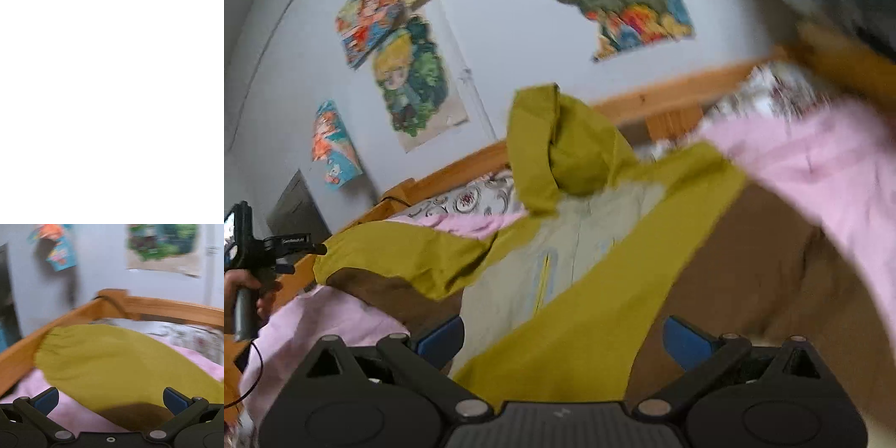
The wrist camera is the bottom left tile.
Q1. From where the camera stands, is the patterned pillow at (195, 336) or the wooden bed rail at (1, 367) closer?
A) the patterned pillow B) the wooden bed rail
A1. B

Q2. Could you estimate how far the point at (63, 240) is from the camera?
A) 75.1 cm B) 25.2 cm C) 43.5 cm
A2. C

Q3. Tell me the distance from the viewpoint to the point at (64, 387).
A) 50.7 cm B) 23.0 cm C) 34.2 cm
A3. B

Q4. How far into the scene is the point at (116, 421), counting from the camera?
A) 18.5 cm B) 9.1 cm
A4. A

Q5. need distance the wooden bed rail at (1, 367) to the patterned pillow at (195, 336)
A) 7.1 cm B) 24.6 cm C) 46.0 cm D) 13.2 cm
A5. C

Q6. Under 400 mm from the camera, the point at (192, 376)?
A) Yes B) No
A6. A

